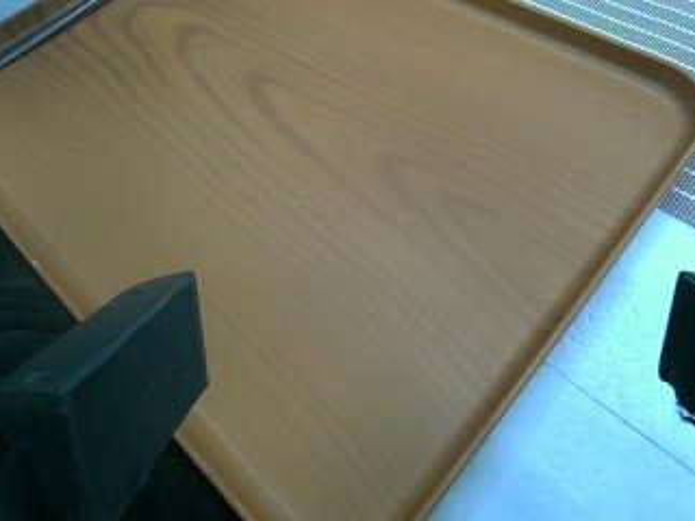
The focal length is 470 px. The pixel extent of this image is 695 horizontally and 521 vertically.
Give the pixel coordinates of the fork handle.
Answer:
(38, 37)

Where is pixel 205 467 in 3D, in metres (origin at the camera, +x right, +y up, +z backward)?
(-0.048, -0.071, -0.165)

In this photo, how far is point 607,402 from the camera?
0.163m

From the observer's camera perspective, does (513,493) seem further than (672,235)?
No

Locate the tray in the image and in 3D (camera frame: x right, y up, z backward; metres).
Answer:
[561,233], at (0.091, 0.012, -0.194)

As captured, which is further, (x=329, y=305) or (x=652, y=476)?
(x=329, y=305)

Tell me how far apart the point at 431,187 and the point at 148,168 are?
145 millimetres

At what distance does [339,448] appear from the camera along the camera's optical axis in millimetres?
169

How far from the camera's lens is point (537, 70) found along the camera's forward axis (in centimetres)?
23.8

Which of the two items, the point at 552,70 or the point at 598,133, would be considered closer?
the point at 598,133

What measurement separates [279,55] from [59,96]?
5.19 inches

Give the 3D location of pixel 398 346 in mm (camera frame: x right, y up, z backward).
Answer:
(20, -33, -183)

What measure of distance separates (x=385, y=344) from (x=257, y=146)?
12.5 cm

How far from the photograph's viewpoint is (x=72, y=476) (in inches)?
2.38

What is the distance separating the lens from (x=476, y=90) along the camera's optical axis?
23.9 centimetres

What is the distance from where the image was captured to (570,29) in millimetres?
237

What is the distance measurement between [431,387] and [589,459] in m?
0.059

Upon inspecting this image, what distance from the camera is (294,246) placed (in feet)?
0.701

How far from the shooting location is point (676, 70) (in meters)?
0.210
